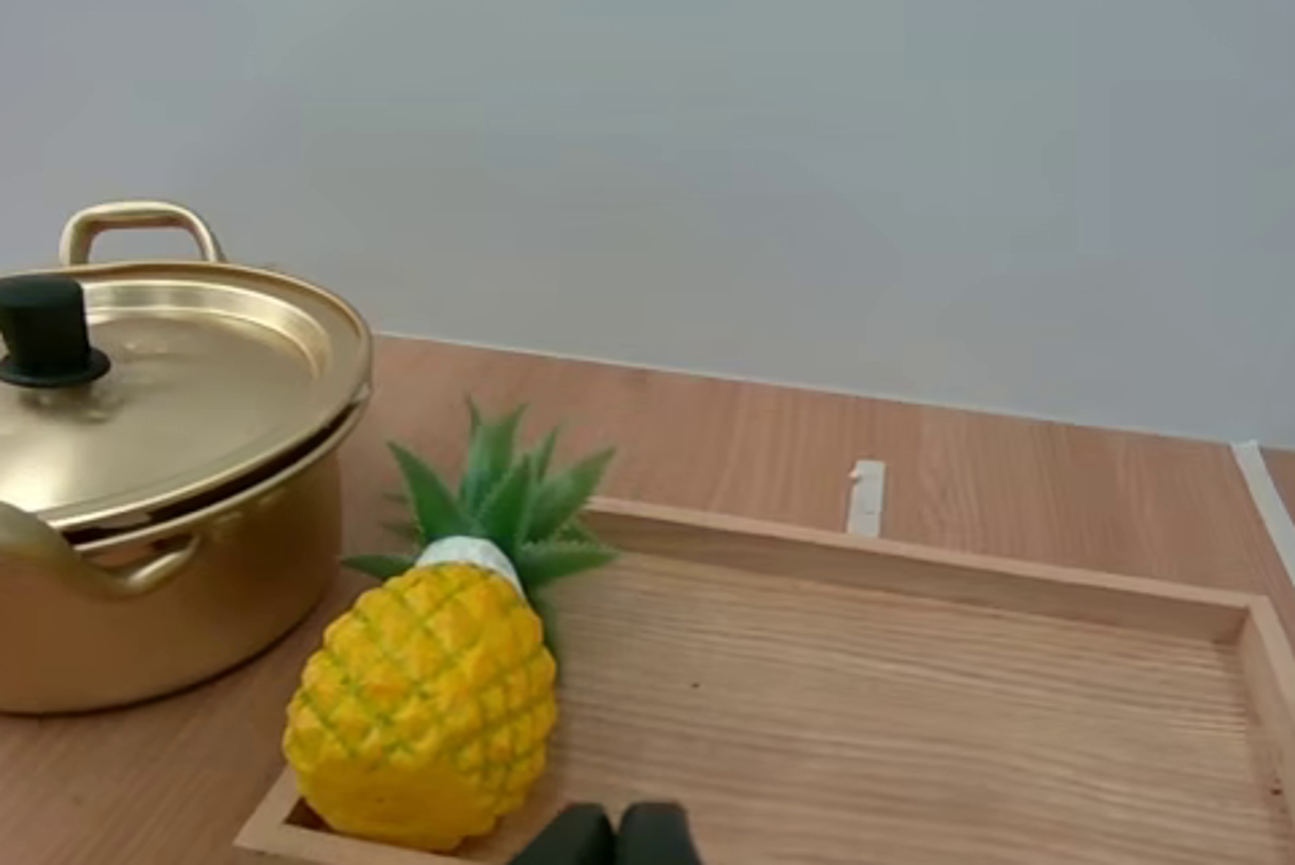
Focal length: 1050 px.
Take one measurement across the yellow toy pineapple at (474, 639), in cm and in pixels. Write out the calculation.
Actual size ~ 4.8 cm
Endpoints: (363, 594), (555, 672)
Size in pixels = sqrt((555 - 363)**2 + (672 - 594)**2) = 207 px
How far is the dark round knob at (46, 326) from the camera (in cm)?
27.7
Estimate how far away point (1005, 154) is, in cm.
41.0
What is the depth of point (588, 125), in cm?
42.9
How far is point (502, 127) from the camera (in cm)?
43.5
